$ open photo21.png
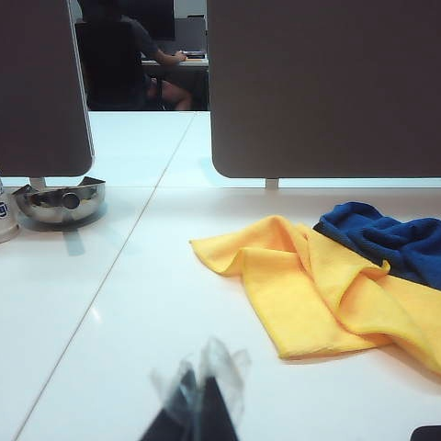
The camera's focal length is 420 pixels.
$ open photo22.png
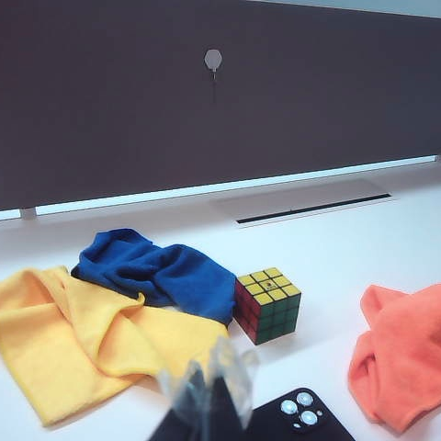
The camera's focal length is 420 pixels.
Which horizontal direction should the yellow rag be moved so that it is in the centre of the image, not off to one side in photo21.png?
left
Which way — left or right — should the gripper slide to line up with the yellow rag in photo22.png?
left
